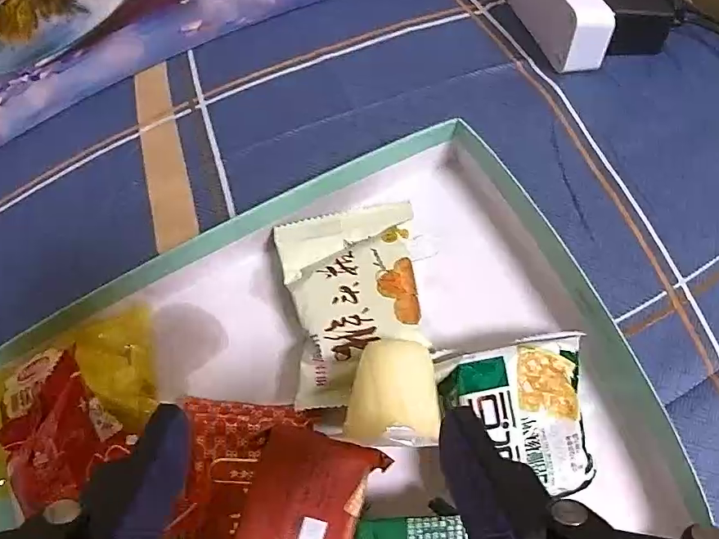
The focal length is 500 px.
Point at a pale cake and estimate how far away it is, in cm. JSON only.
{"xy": [396, 388], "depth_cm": 17.1}
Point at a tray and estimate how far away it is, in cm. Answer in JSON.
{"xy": [542, 233], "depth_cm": 20.1}
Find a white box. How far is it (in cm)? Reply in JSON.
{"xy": [547, 11], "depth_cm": 24.9}
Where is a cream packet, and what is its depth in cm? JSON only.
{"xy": [359, 285], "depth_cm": 21.3}
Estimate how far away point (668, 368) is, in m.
0.186
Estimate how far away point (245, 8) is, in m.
0.321
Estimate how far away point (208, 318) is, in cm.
24.2
